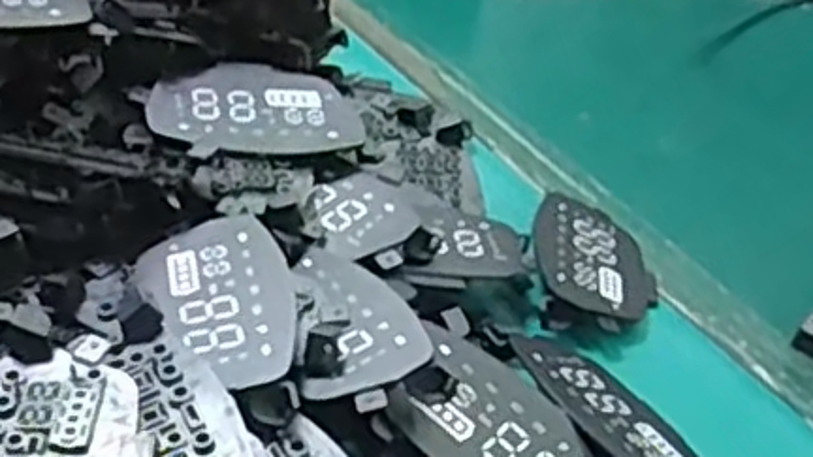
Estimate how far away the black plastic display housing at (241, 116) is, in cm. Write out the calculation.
Edges: (144, 111), (357, 111)
True size: about 10.1 cm
Size in the image = 357 - 144 = 213 px
Focal length: about 1140 px
Distance from the camera = focal length * true size / size in the image = 1140 * 10.1 / 213 = 54.1 cm
